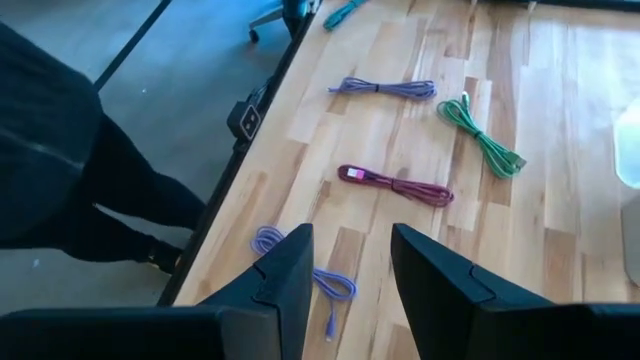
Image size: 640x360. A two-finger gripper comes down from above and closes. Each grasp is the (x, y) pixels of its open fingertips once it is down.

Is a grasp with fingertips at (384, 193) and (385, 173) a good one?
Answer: Yes

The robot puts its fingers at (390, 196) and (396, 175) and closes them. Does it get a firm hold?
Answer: Yes

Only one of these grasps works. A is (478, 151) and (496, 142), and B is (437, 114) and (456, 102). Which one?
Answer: A

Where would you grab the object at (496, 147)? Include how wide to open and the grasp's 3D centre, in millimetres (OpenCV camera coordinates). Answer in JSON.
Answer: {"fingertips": [[468, 146], [489, 133]], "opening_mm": 41, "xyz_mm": [237, -63, 500]}

